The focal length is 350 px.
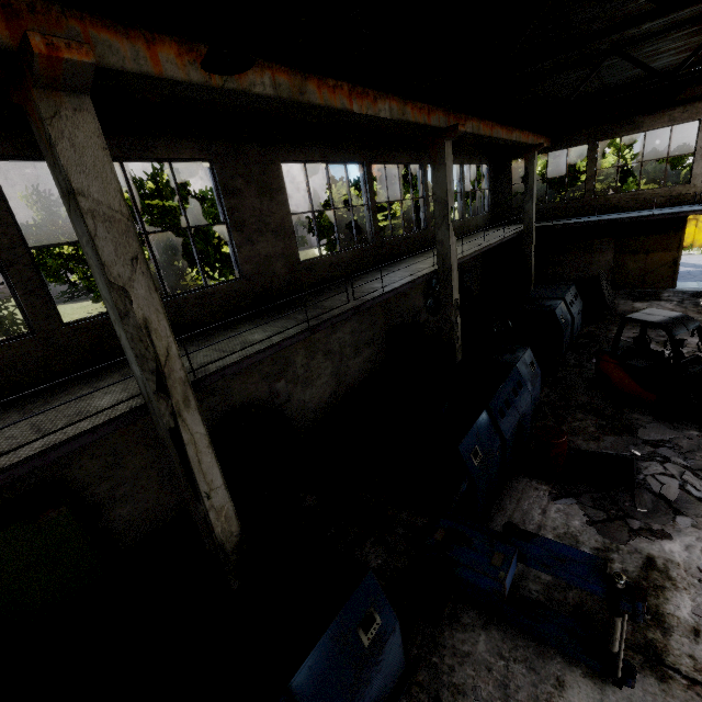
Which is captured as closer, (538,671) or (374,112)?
(538,671)

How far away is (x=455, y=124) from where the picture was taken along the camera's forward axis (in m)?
9.26

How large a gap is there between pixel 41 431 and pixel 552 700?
725 centimetres

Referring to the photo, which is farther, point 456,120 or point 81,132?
point 456,120

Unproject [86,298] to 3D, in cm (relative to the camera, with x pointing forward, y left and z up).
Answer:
(6072, 4582, 901)

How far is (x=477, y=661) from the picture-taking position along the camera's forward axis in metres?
4.86

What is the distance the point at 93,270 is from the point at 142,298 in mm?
597

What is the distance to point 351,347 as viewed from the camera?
1219 centimetres

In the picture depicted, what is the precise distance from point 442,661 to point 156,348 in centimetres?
578

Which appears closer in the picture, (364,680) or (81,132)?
(81,132)

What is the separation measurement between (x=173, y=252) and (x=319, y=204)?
34.1 feet

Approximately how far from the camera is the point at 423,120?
8633mm

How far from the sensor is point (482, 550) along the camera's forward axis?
4.57 metres

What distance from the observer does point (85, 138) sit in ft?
11.8

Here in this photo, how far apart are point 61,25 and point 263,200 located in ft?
18.1

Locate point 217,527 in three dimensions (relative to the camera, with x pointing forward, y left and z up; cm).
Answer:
(531, 202, -266)

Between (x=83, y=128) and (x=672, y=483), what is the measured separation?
10742 millimetres

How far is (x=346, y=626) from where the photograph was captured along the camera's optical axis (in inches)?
160

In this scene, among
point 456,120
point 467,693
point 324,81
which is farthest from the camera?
point 456,120

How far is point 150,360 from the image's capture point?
436cm

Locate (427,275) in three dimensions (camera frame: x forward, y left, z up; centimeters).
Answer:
(1090, -237, 233)

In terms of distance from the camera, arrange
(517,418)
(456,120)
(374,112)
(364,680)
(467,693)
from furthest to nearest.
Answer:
(456,120)
(517,418)
(374,112)
(467,693)
(364,680)

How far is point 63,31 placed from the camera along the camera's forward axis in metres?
3.38
